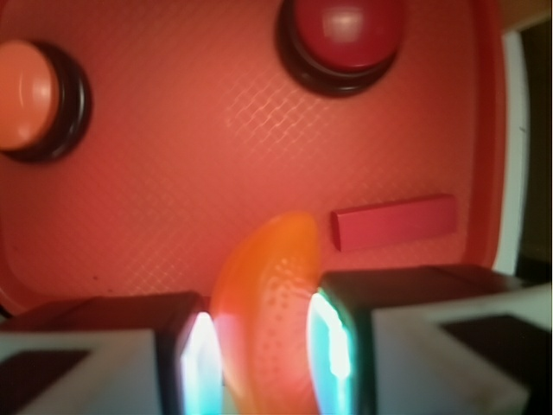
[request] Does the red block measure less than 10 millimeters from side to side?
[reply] no
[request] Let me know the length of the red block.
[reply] 93 millimeters
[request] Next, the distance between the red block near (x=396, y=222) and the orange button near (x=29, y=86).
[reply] 259 millimeters
